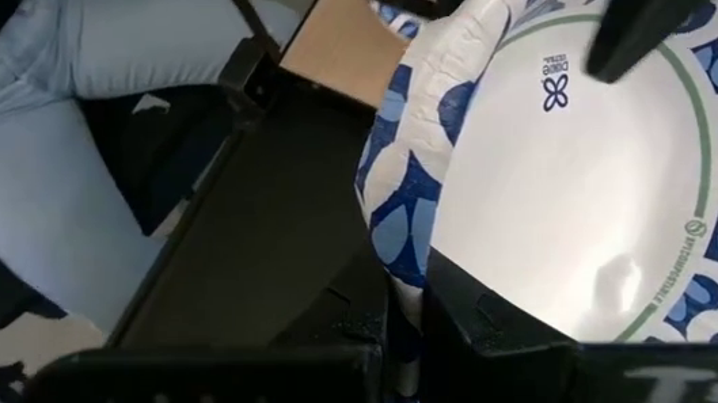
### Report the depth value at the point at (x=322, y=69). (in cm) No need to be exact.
Looking through the camera, the point at (x=322, y=69) is about 34 centimeters away.

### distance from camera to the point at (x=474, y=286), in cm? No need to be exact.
The range from the camera to the point at (x=474, y=286) is 8 centimeters.

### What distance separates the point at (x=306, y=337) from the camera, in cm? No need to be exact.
From where the picture was taken, the point at (x=306, y=337) is about 6 centimeters away.

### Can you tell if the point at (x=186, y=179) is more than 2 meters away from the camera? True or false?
False

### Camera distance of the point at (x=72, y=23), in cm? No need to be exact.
The camera sees the point at (x=72, y=23) at a depth of 59 centimeters.

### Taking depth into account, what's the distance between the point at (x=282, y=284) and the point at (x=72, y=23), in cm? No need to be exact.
The straight-line distance between the point at (x=282, y=284) and the point at (x=72, y=23) is 51 centimeters.

